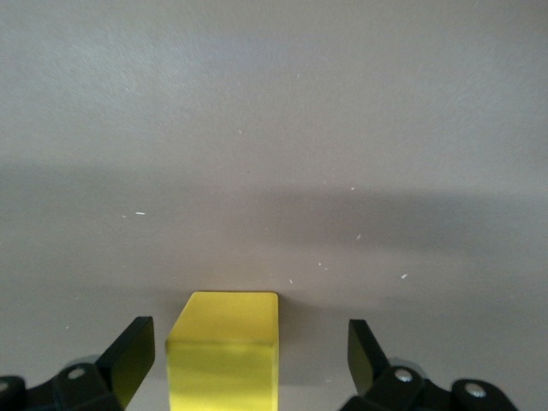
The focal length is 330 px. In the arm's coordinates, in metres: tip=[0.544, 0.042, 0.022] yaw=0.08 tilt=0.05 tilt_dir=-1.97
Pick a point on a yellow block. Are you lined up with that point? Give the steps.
Yellow block: at (221, 344)
Where the gripper would land: (254, 327)
Gap right in the picture ~ -0.013 m
Gap up in the picture ~ 0.004 m
Picture right, in the arm's axes = (cos(yaw), sin(yaw)) = (cos(0.08), sin(0.08)) = (0.997, 0.080)
Picture up, in the arm's axes = (-sin(yaw), cos(yaw)) = (-0.080, 0.997)
Move = gap right * picture right + gap up * picture up = -0.013 * (0.997, 0.080) + 0.004 * (-0.080, 0.997) = (-0.013, 0.003) m
Goal = tip + move = (0.544, 0.042) + (-0.013, 0.003) = (0.531, 0.045) m
Distance to move = sqrt((-0.013)**2 + 0.003**2) = 0.013 m
Lined up (within 0.02 m)? 0.013 < 0.02, so yes
